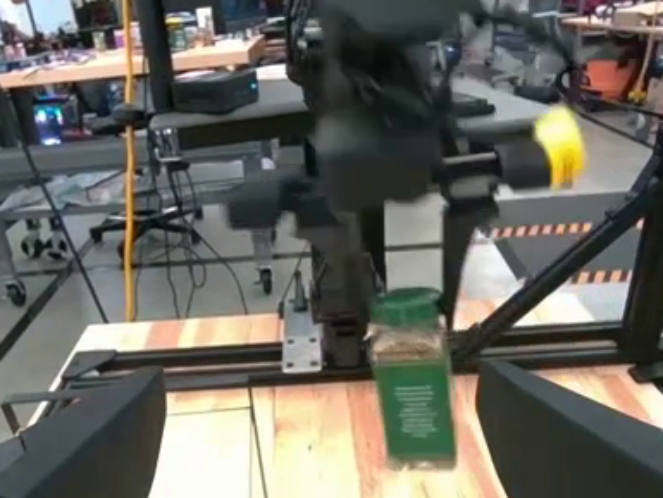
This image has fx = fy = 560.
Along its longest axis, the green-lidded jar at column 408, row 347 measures 10.8 cm.
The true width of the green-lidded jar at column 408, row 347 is 4.4 cm.
